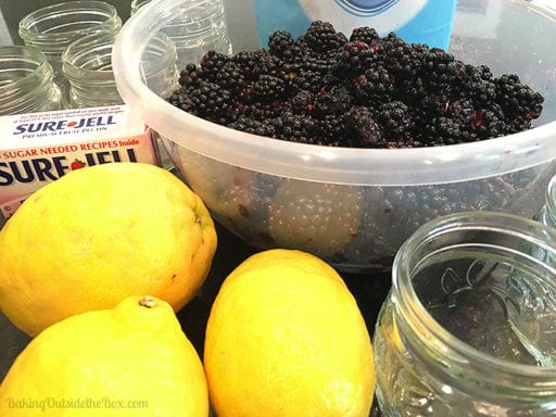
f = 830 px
> Tell me the distance from the viewpoint to the glass mason jar at (101, 74). Use cm.
53.9
> How distant is the glass mason jar at (101, 74) from the pile of blackberries at (356, 92), in cm?
18.0
> For this image, is the camera closer to the pile of blackberries or not, when compared with pixel (500, 226)?
No.
> Pixel (426, 9): less than 20 centimetres from camera?
No.
> Depth estimate for pixel (179, 216), please. Use cm.
40.8
> distance camera pixel (166, 128)
Use cm.
41.6
> What's the 3D distance pixel (500, 226) to pixel (166, 128), in cm?
16.9
